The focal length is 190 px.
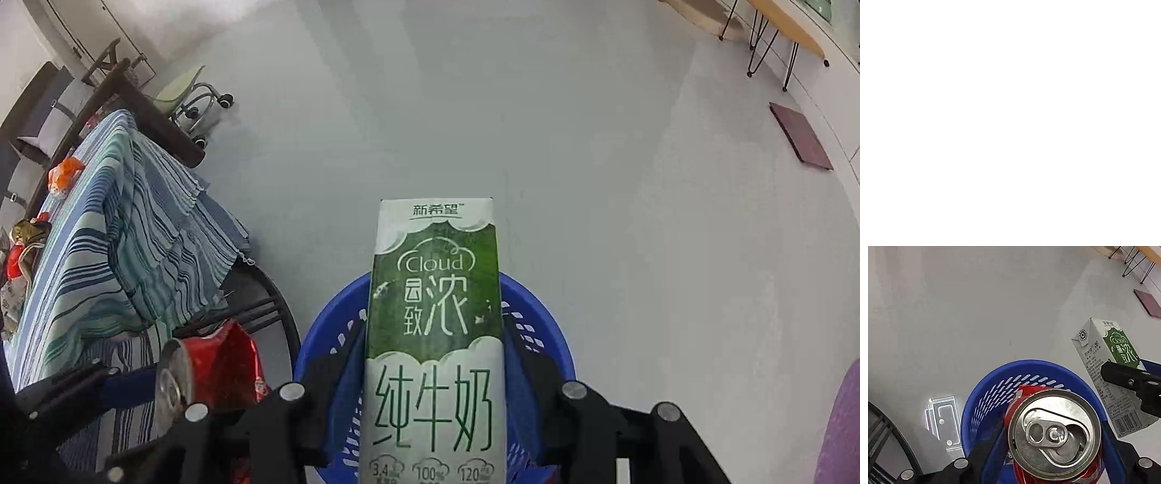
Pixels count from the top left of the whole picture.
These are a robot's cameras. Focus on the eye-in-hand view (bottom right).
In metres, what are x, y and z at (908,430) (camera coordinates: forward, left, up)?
(0.461, 0.306, -0.171)

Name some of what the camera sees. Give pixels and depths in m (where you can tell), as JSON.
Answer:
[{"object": "carton", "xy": [1106, 395], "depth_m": 0.168}, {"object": "crushed red soda can", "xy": [1055, 436], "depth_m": 0.098}, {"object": "blue plastic basket", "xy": [985, 408]}]

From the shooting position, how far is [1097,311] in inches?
35.11

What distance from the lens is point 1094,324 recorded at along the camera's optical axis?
0.173 metres

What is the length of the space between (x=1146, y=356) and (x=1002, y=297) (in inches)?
29.93

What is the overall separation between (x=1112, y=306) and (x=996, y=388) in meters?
0.936

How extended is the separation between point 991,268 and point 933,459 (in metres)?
0.847

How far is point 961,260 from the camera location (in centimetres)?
87.8

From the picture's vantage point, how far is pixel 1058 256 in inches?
43.75

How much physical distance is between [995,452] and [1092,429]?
0.180 feet

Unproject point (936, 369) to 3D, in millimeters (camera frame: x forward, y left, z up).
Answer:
(570, 243, -11)

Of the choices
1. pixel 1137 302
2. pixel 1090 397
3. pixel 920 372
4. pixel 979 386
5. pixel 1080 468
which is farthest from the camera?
pixel 1137 302

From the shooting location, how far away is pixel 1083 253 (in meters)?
1.257

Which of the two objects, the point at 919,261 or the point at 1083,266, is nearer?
the point at 919,261

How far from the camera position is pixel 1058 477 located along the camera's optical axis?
8.8 centimetres

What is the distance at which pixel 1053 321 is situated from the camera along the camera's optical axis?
0.776 meters

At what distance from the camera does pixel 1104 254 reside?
1.367 metres

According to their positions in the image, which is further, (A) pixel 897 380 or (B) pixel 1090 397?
(A) pixel 897 380
